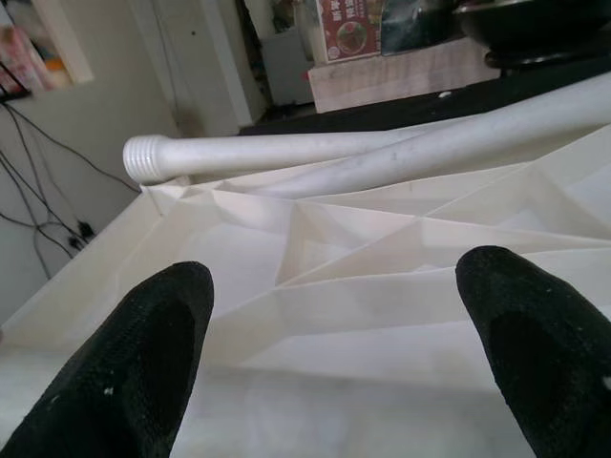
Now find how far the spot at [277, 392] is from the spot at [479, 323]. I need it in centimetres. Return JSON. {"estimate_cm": 7.4}
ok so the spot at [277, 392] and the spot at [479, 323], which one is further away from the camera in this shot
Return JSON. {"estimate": "spot at [277, 392]"}
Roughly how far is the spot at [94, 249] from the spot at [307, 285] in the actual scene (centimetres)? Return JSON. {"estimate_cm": 17.2}
